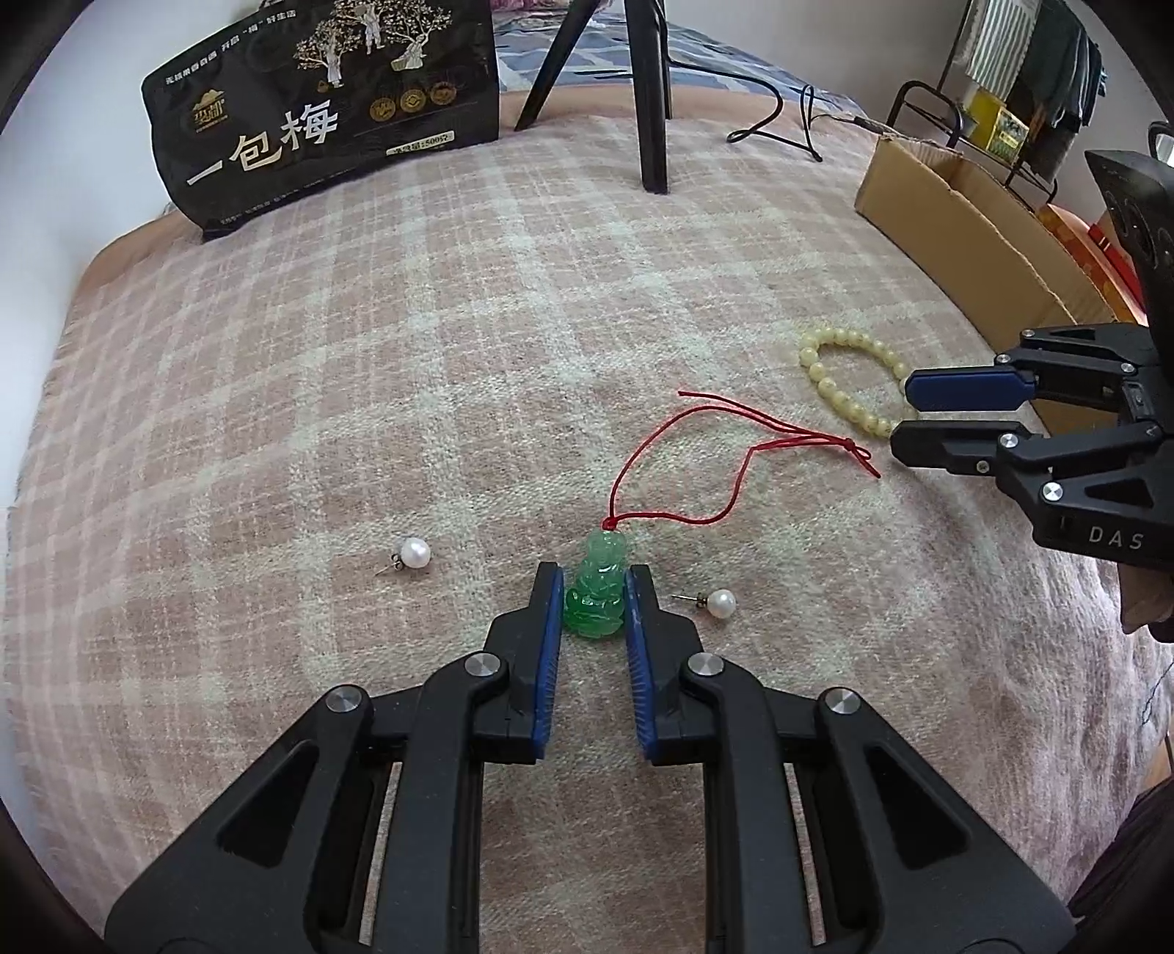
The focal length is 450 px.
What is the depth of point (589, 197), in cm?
20.9
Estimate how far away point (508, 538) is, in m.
0.125
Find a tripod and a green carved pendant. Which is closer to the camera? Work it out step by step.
Tripod: at (650, 95), depth: about 19.3 cm
Green carved pendant: at (597, 586), depth: about 11.5 cm
Depths: 11.5 < 19.3
Closer to the camera: green carved pendant
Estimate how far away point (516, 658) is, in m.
0.081
